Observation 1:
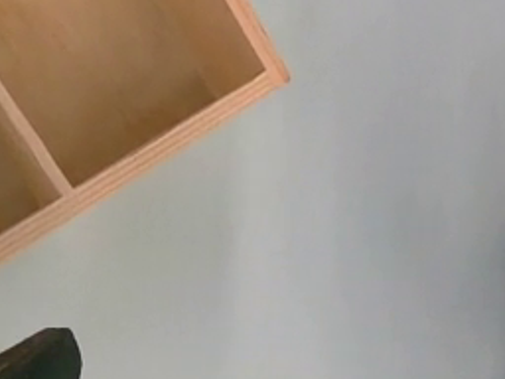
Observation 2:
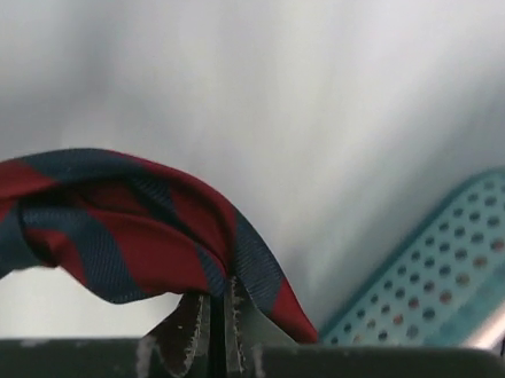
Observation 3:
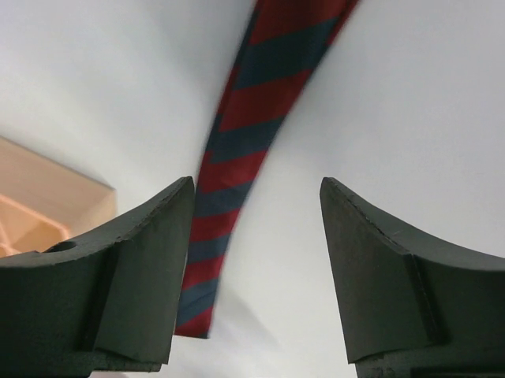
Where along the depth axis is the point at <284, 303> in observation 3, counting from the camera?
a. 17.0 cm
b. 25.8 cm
b.
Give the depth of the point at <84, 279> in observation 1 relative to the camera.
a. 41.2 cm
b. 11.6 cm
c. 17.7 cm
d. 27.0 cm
d.
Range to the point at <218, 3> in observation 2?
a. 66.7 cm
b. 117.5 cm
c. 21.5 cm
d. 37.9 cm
c.
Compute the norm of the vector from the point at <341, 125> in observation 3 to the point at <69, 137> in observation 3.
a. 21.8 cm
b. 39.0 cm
a.
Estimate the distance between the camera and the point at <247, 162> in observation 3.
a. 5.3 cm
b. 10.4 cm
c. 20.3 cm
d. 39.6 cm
c.
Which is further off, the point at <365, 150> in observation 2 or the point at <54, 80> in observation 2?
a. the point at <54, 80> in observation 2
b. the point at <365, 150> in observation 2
b.
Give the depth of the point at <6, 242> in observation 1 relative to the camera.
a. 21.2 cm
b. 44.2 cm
a.
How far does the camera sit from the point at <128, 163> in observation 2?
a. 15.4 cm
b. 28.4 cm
a.
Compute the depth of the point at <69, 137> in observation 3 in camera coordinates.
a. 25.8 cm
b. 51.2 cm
a.
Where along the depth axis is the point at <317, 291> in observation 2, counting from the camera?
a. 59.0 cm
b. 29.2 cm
b.
